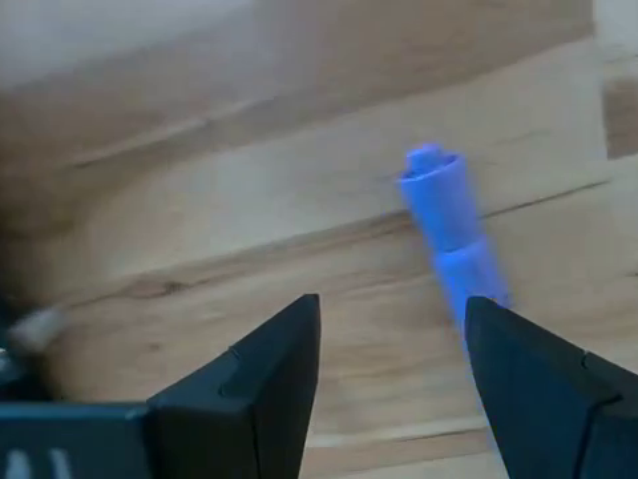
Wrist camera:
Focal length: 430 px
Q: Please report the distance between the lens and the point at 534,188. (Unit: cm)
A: 12 cm
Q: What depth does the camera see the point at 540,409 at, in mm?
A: 68 mm
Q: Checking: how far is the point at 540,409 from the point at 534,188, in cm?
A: 7 cm
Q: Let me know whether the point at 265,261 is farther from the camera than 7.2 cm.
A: yes
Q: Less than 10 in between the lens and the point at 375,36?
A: yes
